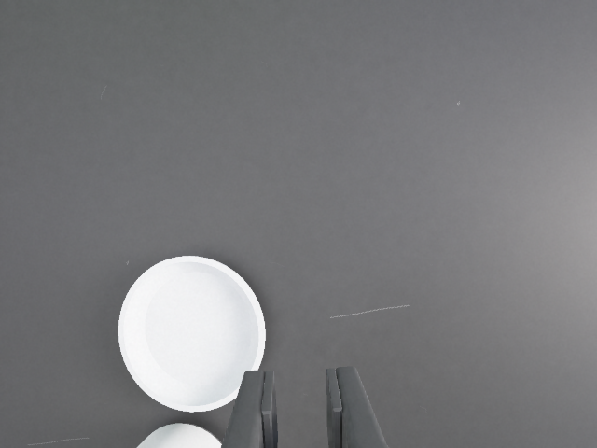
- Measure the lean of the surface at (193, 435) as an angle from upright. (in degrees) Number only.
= 0
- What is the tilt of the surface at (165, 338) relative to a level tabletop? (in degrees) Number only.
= 0
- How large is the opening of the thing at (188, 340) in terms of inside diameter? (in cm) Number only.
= 6.8
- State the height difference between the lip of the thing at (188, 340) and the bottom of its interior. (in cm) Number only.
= 0.9
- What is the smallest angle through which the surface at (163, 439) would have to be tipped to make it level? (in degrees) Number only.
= 90
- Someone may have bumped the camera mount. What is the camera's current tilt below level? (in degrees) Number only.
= 81
